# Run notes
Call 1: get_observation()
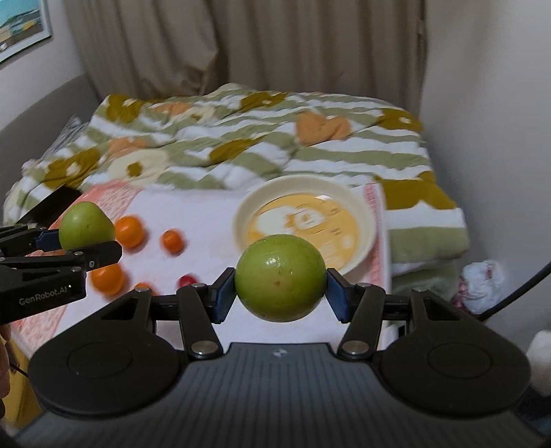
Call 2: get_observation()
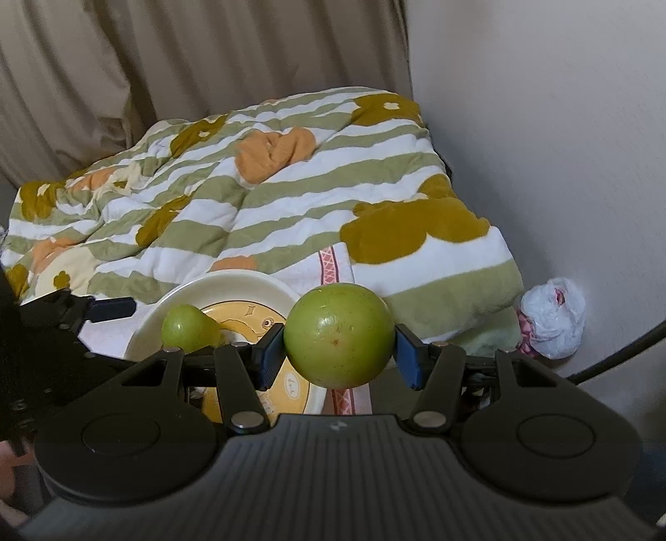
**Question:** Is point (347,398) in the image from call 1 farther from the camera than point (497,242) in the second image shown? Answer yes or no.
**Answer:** No

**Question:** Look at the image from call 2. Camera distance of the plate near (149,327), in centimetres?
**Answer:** Roughly 25.9 cm

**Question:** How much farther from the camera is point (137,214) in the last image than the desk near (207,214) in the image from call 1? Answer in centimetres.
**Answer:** 30.2 cm

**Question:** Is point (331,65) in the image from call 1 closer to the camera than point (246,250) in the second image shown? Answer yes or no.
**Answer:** No

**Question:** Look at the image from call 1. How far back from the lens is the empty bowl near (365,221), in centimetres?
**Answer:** Roughly 34.5 cm

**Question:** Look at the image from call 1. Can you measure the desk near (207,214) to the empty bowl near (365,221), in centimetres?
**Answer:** Roughly 25.1 cm

